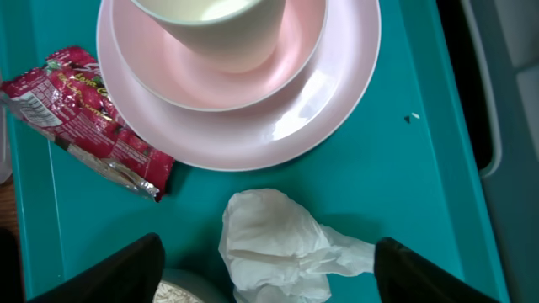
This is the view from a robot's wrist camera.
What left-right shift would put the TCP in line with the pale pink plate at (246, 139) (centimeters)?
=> That's 1.6cm left.
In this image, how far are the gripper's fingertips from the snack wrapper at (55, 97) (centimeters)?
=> Distance is 18.8cm.
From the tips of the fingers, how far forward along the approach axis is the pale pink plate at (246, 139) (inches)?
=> About 3.9in, forward only.
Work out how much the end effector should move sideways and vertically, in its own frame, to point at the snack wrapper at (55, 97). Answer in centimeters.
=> Move 14.8cm left and 2.4cm up.
